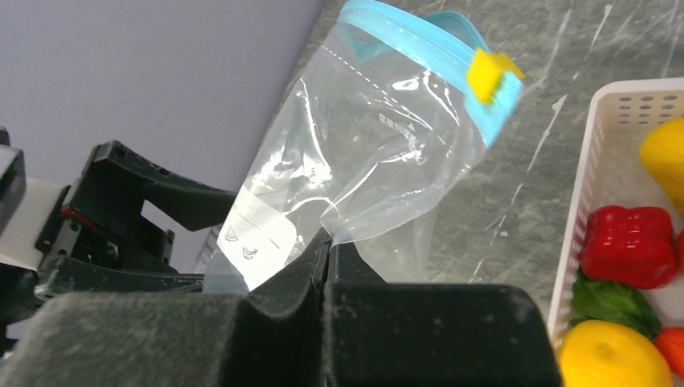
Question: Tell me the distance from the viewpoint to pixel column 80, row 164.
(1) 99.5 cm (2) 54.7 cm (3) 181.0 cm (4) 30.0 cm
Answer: 2

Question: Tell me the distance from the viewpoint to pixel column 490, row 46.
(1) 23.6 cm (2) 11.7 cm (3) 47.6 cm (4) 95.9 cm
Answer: 3

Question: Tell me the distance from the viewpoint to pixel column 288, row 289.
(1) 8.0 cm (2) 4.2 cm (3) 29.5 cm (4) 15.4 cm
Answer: 1

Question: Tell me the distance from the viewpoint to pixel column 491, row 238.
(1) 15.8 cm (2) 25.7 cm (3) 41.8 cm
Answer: 3

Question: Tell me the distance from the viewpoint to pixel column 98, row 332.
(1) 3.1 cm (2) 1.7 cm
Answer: 1

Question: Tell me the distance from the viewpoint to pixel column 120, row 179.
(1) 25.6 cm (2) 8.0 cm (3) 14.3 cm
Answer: 1

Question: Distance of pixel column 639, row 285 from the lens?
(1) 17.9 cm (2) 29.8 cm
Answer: 2

